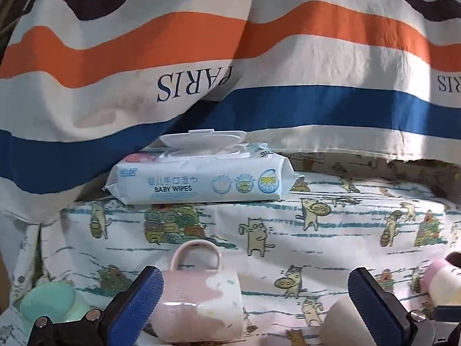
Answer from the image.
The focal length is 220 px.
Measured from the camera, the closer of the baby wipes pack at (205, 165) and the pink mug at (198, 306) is the pink mug.
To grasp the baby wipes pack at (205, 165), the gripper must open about 8.1 centimeters.
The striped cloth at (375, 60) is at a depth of 24.8 centimeters.
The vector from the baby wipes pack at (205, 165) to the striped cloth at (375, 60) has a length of 30.3 centimeters.
